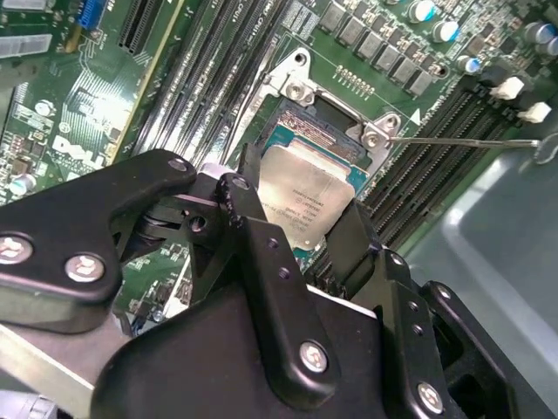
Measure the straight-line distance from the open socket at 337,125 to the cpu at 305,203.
About 5.2 cm

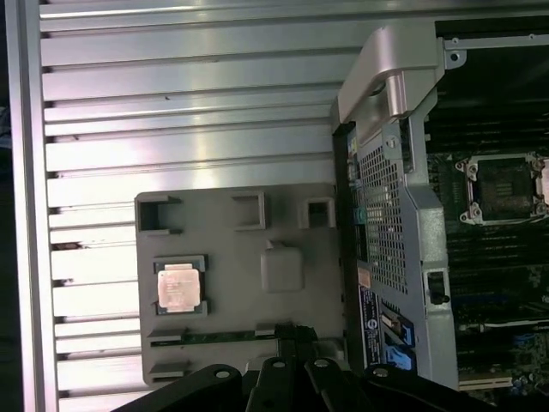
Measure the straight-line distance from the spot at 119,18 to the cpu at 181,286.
About 30.6 cm

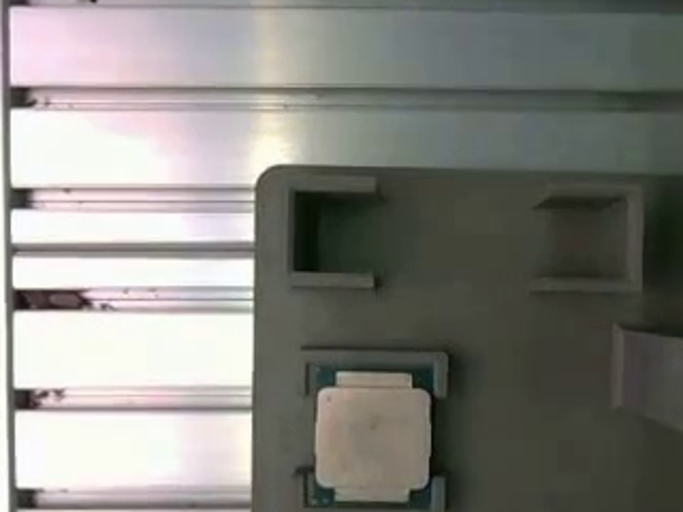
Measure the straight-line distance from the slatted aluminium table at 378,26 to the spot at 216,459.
About 18.2 cm

